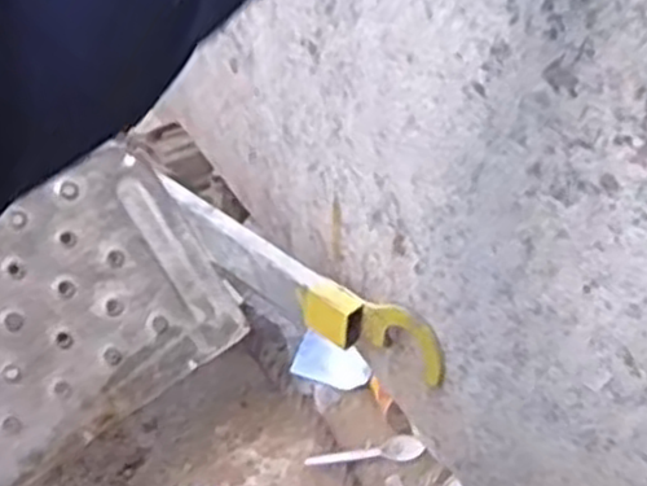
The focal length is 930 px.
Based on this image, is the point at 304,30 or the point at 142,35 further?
the point at 304,30

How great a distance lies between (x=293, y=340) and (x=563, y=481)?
53.0 cm

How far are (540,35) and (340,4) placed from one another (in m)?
0.254

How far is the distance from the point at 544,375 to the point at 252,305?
0.601m

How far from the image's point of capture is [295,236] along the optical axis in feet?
3.569

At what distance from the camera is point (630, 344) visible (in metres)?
0.601

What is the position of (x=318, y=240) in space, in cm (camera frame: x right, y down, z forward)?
(-0.4, 0.1, 104.1)

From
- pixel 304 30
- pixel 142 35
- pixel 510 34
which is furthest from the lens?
pixel 304 30

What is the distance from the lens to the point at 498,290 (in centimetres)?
72.5

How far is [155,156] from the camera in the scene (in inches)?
53.72

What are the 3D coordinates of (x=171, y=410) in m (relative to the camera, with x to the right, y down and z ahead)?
(-0.184, 0.205, 1.120)

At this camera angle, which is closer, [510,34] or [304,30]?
[510,34]

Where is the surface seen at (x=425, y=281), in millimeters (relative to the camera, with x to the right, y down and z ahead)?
(92, 37, 839)

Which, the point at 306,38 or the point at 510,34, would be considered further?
the point at 306,38

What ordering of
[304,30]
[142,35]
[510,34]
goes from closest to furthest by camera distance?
[142,35], [510,34], [304,30]

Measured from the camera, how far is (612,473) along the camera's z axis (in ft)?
2.205

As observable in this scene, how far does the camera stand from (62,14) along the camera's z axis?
0.328m

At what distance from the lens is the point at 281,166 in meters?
1.052

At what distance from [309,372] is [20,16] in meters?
0.887

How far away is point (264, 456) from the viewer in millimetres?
1057

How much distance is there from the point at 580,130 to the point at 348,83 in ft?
0.981

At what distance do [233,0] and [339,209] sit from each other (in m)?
0.578

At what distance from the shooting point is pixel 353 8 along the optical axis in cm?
77.5
